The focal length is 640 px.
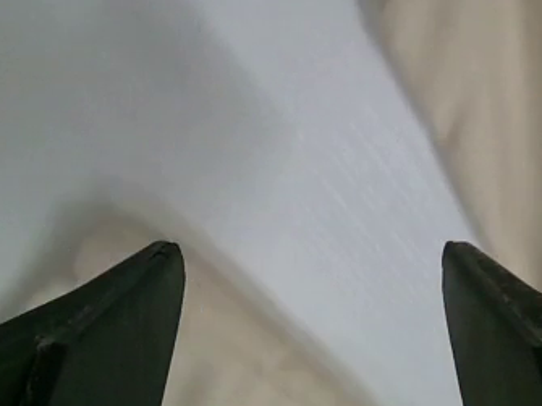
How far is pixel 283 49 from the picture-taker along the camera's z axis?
0.22m

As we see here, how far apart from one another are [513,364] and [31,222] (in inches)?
7.76

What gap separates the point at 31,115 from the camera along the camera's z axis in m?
0.23

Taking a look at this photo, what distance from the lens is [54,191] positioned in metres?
0.24

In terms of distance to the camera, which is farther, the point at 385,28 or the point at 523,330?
the point at 385,28

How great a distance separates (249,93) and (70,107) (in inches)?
2.47

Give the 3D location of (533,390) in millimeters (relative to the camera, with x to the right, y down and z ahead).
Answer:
(34, 24, 80)

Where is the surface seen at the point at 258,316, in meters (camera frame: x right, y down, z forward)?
(-0.005, 0.045, 0.255)

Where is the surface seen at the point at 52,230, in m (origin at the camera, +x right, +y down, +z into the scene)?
(-0.080, 0.010, 0.243)

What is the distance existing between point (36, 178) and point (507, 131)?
0.568ft

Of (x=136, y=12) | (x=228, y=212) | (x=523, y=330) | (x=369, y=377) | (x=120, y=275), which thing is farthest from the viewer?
(x=369, y=377)

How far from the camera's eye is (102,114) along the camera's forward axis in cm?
22.8

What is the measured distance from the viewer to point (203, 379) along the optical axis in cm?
26.2

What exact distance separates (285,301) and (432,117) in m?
0.09

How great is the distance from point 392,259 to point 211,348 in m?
0.08

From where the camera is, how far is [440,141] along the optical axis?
23.1 centimetres

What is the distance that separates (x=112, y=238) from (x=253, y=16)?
0.10m

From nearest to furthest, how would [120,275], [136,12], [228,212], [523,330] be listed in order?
[523,330] < [120,275] < [136,12] < [228,212]

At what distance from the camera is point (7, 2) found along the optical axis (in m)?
0.22

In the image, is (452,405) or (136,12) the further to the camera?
(452,405)

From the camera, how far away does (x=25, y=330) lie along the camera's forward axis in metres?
0.10

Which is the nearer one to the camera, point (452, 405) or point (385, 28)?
point (385, 28)

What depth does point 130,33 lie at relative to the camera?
0.717 ft
